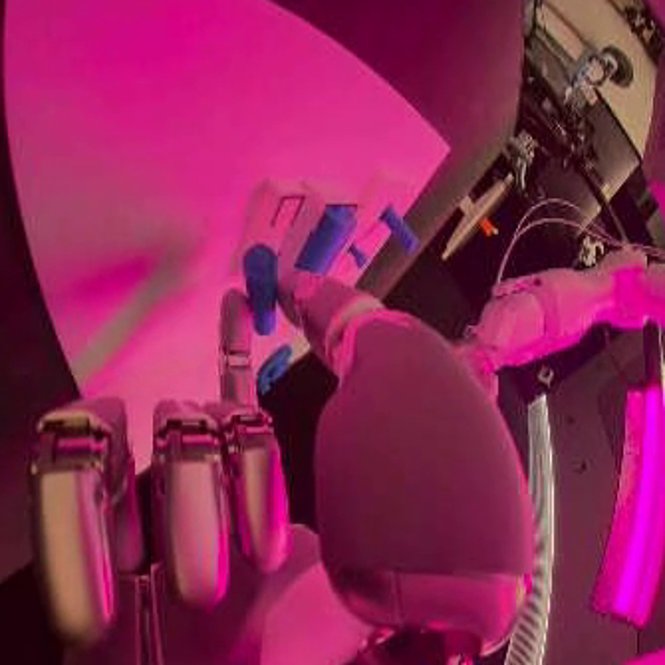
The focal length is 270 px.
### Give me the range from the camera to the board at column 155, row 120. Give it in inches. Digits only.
2.6

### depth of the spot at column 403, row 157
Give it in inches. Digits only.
8.9

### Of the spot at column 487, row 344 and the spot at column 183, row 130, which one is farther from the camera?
spot at column 487, row 344

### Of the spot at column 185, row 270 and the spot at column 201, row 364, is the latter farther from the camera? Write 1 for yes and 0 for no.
1

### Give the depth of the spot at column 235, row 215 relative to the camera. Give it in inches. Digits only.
5.0

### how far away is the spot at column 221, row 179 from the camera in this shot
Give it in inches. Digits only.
4.1

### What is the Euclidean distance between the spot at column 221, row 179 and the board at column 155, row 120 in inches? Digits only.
1.6

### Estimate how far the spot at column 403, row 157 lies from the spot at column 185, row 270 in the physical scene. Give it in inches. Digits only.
7.9

